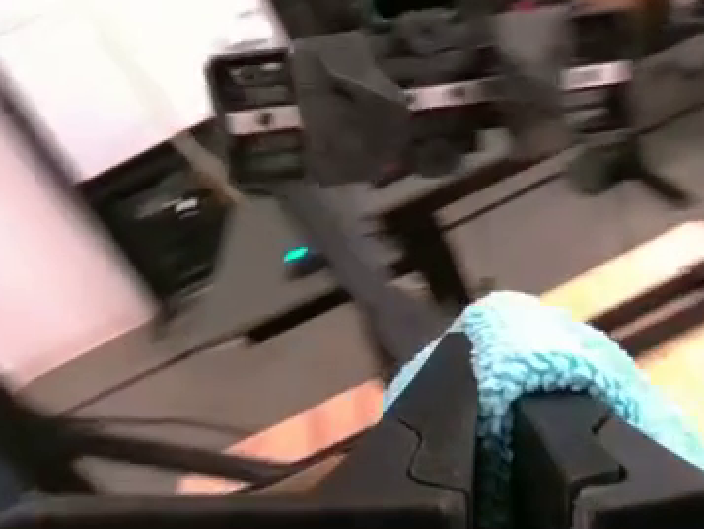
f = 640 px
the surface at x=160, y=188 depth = 3.52 meters
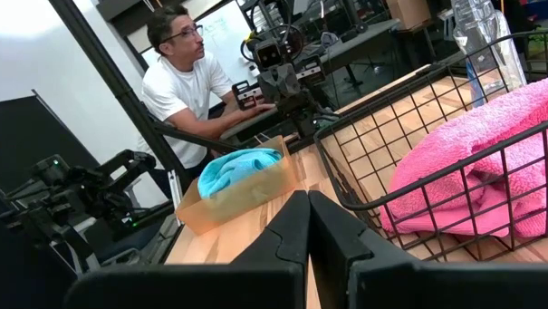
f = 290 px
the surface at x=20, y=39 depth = 2.71 meters
